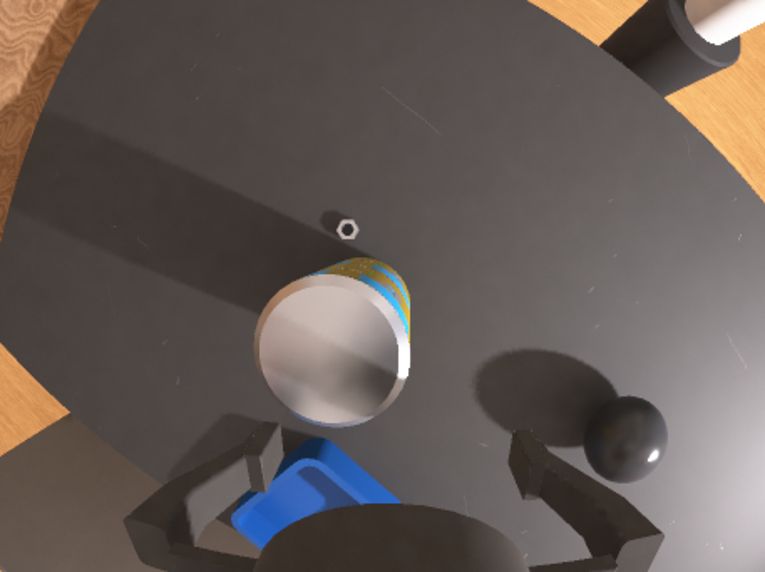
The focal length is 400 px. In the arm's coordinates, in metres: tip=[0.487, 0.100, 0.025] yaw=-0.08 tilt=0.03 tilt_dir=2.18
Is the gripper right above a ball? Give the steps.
Ball: at (625, 439)
Where the gripper would land: (402, 359)
Gap right in the picture ~ 0.152 m
Gap up in the picture ~ -0.036 m
Picture right, in the arm's axes = (cos(yaw), sin(yaw)) = (cos(-0.08), sin(-0.08)) = (0.997, -0.080)
Picture up, in the arm's axes = (-sin(yaw), cos(yaw)) = (0.080, 0.997)
Move = gap right * picture right + gap up * picture up = 0.152 * (0.997, -0.080) + (-0.036) * (0.080, 0.997) = (0.149, -0.048) m
New position = tip + move = (0.487, 0.100) + (0.149, -0.048) = (0.636, 0.052) m
Distance to move = sqrt(0.149**2 + (-0.048)**2) = 0.157 m
Lined up (within 0.02 m)? 0.157 >= 0.02, so no
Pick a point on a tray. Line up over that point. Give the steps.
Tray: at (307, 490)
Where the gripper would land: (402, 359)
Gap right in the picture ~ -0.075 m
Gap up in the picture ~ -0.119 m
Picture right, in the arm's axes = (cos(yaw), sin(yaw)) = (cos(-0.08), sin(-0.08)) = (0.997, -0.080)
Picture up, in the arm's axes = (-sin(yaw), cos(yaw)) = (0.080, 0.997)
Move = gap right * picture right + gap up * picture up = -0.075 * (0.997, -0.080) + (-0.119) * (0.080, 0.997) = (-0.084, -0.113) m
New position = tip + move = (0.487, 0.100) + (-0.084, -0.113) = (0.403, -0.013) m
Distance to move = sqrt((-0.084)**2 + (-0.113)**2) = 0.141 m
Lined up already (within 0.02 m)? 0.141 >= 0.02, so no
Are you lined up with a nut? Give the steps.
Nut: at (343, 234)
Where the gripper would land: (402, 359)
Gap right in the picture ~ -0.041 m
Gap up in the picture ~ 0.086 m
Picture right, in the arm's axes = (cos(yaw), sin(yaw)) = (cos(-0.08), sin(-0.08)) = (0.997, -0.080)
Picture up, in the arm's axes = (-sin(yaw), cos(yaw)) = (0.080, 0.997)
Move = gap right * picture right + gap up * picture up = -0.041 * (0.997, -0.080) + 0.086 * (0.080, 0.997) = (-0.034, 0.089) m
New position = tip + move = (0.487, 0.100) + (-0.034, 0.089) = (0.453, 0.189) m
Distance to move = sqrt((-0.034)**2 + 0.089**2) = 0.095 m
Lined up (within 0.02 m)? 0.095 >= 0.02, so no
